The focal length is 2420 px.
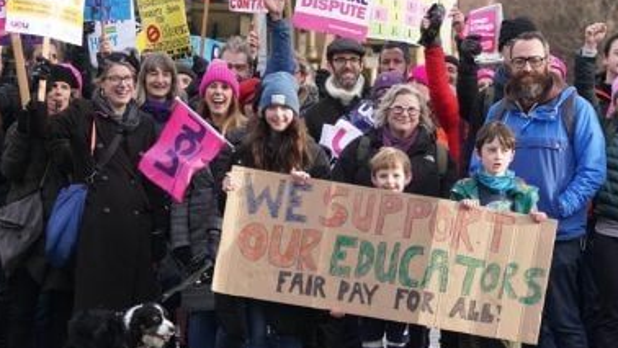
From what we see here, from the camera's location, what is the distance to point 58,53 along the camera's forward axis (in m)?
17.8

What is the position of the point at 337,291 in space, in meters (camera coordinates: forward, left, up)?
(13.49, -0.16, -0.66)

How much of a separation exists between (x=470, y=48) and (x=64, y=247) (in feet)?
8.83

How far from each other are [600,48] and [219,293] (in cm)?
388

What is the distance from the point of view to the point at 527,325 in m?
13.2

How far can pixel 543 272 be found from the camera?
13.2m

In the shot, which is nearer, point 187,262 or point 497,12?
point 187,262

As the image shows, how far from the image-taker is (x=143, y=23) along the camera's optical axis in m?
21.2

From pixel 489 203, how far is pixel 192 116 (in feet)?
5.94

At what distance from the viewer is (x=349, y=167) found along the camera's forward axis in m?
13.8

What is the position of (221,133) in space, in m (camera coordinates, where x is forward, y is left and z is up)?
(14.26, 0.51, 0.24)

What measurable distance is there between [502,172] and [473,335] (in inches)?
35.7

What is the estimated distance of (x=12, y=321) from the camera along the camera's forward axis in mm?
15093

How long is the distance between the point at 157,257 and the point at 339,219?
1.38m

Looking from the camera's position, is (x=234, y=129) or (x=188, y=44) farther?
(x=188, y=44)

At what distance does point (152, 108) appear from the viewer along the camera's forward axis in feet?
47.6

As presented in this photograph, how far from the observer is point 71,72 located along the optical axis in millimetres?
14811

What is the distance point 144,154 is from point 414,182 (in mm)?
1575

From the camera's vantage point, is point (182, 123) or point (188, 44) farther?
point (188, 44)

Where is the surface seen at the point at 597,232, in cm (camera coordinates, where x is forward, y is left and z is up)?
(1412, -169, -34)

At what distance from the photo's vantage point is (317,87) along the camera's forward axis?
18625 mm
